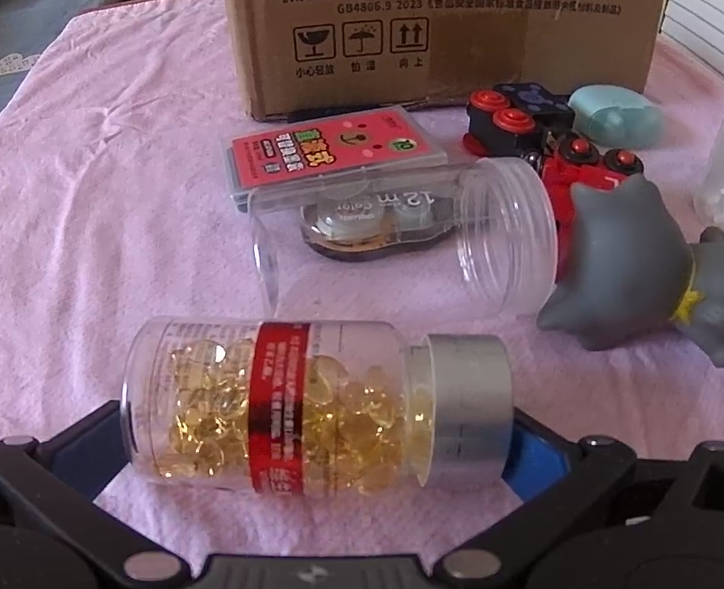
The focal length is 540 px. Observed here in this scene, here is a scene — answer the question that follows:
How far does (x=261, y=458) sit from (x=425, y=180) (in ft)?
0.46

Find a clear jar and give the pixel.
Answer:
(402, 233)

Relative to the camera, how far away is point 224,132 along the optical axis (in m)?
0.27

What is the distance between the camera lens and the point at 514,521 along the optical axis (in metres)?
0.07

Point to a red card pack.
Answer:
(337, 148)

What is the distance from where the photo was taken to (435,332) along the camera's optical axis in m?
0.19

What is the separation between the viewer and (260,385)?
116 millimetres

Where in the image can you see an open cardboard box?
[435,29]

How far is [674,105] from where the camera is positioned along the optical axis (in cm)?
31.5

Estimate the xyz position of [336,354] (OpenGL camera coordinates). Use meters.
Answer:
(-0.006, -0.014, -0.123)

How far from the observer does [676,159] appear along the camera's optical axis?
0.879 ft

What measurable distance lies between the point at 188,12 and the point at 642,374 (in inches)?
17.07

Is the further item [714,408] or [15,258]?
[15,258]

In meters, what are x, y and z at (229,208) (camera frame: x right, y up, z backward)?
(-0.057, 0.037, -0.228)

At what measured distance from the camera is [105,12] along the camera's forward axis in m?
0.42

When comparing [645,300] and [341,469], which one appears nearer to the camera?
[341,469]

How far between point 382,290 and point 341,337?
7.2 cm

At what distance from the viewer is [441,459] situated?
0.12 meters

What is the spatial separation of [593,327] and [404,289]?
70 mm

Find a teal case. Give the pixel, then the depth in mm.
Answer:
(615,116), 261 mm

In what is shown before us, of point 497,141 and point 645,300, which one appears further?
point 497,141
